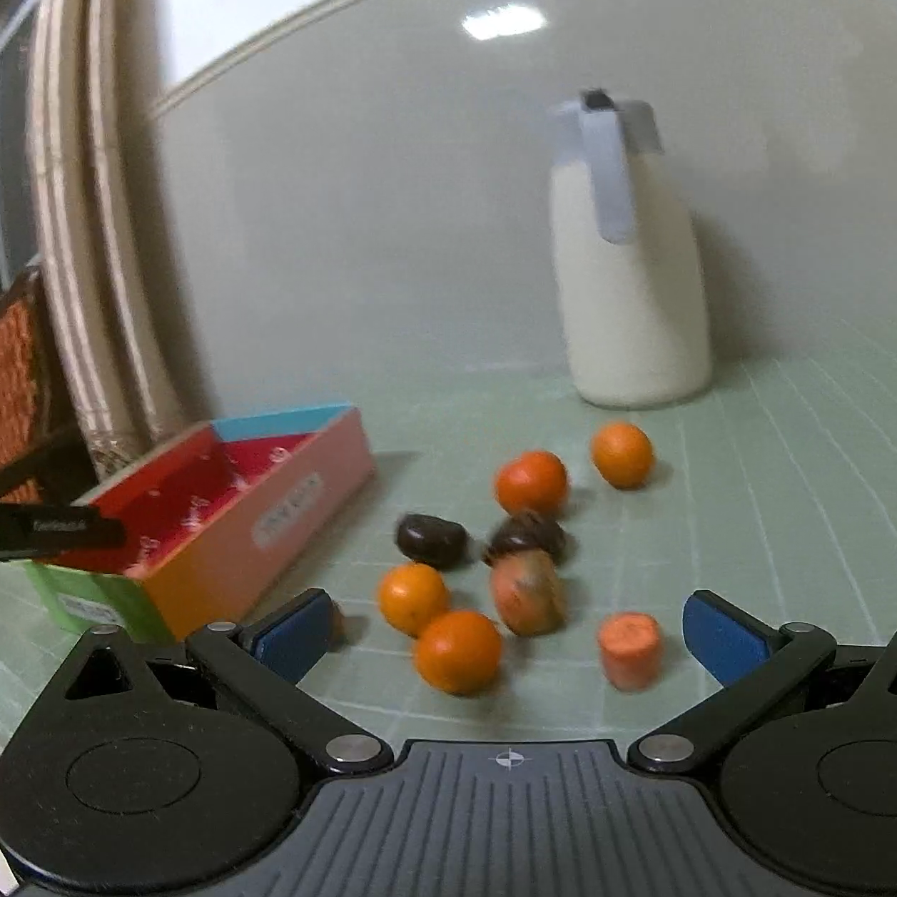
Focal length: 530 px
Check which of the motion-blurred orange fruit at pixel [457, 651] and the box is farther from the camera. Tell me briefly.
The farther one is the box.
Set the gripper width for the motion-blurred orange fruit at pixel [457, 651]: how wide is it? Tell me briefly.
32 mm, roughly.
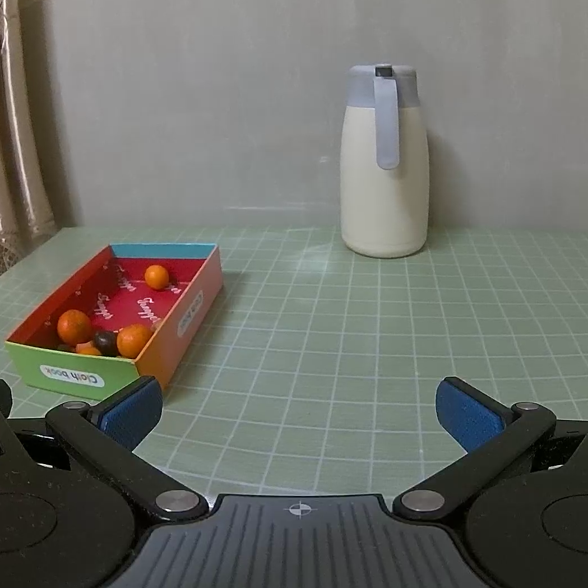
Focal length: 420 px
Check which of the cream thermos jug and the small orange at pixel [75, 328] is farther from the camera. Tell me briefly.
The farther one is the cream thermos jug.
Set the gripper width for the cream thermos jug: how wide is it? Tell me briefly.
118 mm, roughly.
